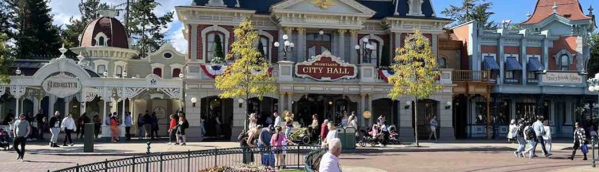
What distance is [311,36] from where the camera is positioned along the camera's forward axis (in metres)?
34.1

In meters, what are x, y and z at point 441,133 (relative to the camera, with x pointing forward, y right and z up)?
(33.13, 7.86, -2.60)

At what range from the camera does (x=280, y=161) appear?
16.0 meters

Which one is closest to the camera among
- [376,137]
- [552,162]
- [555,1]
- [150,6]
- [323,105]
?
[552,162]

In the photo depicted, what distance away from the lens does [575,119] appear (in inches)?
1554

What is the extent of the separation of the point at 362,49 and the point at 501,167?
17.6 m

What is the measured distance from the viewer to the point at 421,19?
3469 cm

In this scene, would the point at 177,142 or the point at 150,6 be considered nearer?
the point at 177,142

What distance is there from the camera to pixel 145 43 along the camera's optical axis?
6075cm

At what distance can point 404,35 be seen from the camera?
3483cm

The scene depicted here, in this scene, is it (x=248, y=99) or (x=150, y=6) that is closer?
(x=248, y=99)

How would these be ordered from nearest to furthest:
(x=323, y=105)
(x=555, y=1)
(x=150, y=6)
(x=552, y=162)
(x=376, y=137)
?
(x=552, y=162), (x=376, y=137), (x=323, y=105), (x=555, y=1), (x=150, y=6)

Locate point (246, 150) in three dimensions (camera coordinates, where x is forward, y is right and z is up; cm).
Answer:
(1530, -134, -164)

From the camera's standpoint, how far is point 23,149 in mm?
18641

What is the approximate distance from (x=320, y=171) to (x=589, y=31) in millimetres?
36725

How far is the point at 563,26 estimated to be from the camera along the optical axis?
128ft

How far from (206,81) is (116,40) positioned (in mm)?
15081

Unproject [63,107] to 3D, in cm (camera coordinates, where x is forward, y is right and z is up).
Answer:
(4300, -1674, -154)

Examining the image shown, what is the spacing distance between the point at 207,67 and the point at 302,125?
5726 mm

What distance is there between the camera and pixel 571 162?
2043 cm

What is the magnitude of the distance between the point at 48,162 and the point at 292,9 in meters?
17.0

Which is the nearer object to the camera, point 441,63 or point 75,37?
point 441,63

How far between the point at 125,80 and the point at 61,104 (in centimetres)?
1623
